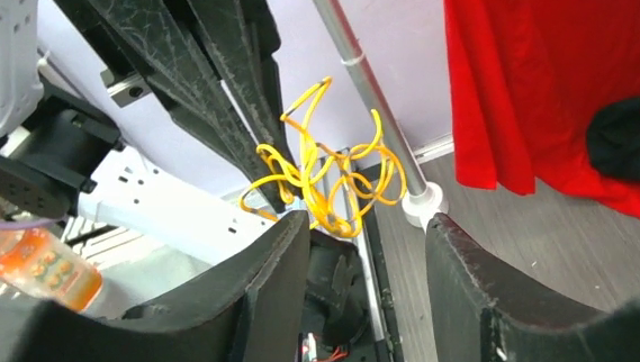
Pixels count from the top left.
- What is the true 3D distance from the spot at <230, 213> to the spot at <309, 21>? Roughly is fine. Don't use digits.
- twelve inches
- What is the true 3D distance from the spot at <588, 214> to the spot at <592, 123>? Roughly is fine. Don't use digits.
- four inches
- What is the true 3D distance from the spot at <241, 92> to the spot at <332, 73>? Roughly is fine. Don't use digits.
- twenty-two inches
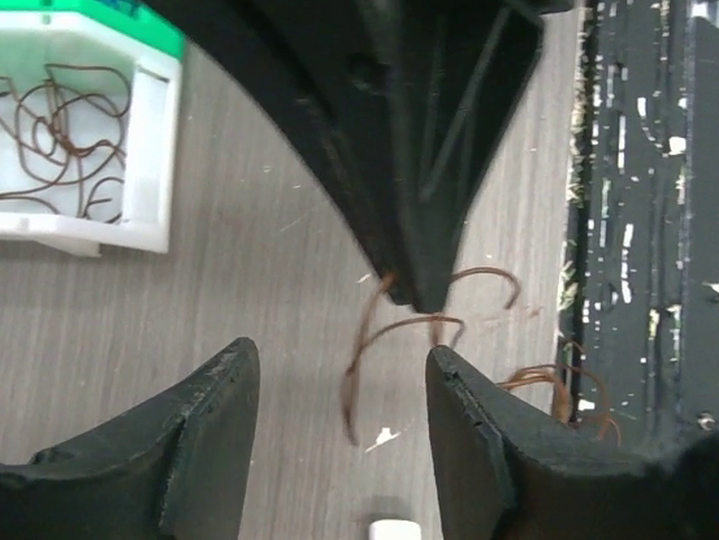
- What is the true 3D distance from the spot at <489, 70> to the spot at <640, 445>? Roughly is fine. Don't use digits.
- eleven inches
- What is the true 3D distance from the spot at <635, 307> to the spot at <176, 363>? Roughly is fine. Don't use digits.
- eleven inches
- What is the true 3D distance from the spot at <14, 216> to the spot at <377, 227>? Roughly is fine. Don't use digits.
- nine inches
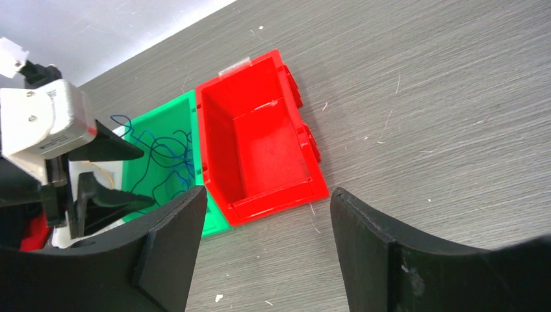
- What is the true 3D distance from the spot at <389, 173> to the spot at <239, 87>? Roughly is fine. Don't use digits.
- eight inches
- What is the true 3D distance from the spot at <238, 196> to the spot at <62, 179>? Roughly is fine. Don't use digits.
- seven inches
- What is the true 3D distance from the spot at <507, 54> to the spot at <60, 174>? Roughly is fine. Don't use digits.
- eighteen inches
